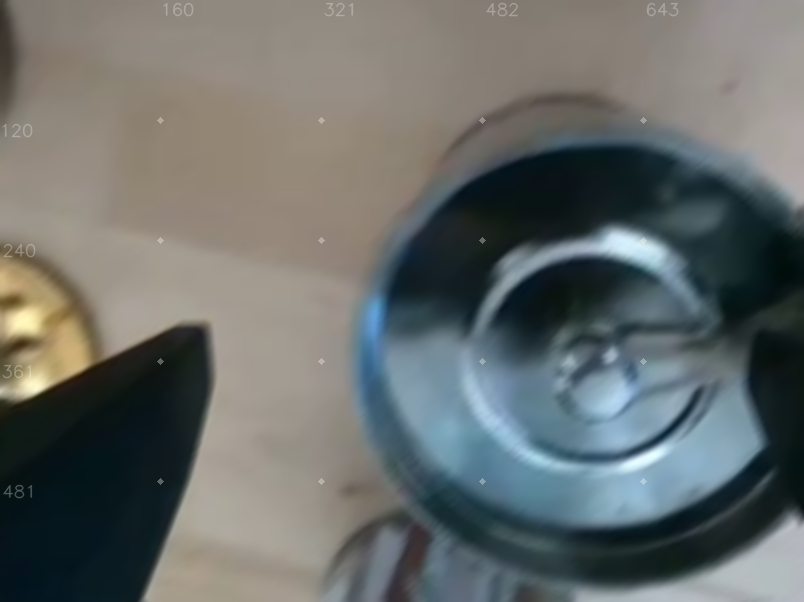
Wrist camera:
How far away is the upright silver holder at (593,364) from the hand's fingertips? approximately 0.7in
